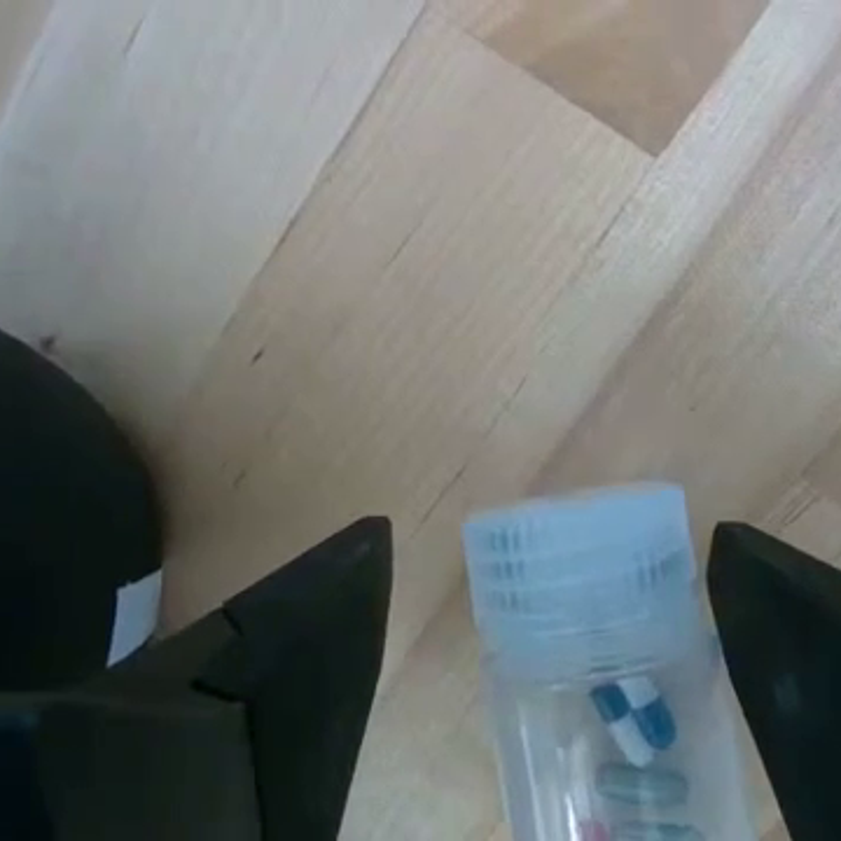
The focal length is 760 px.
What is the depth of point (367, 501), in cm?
13.0
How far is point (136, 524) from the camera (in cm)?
12.9
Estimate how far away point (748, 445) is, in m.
0.11
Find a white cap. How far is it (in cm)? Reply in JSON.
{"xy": [580, 559], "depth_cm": 10.8}
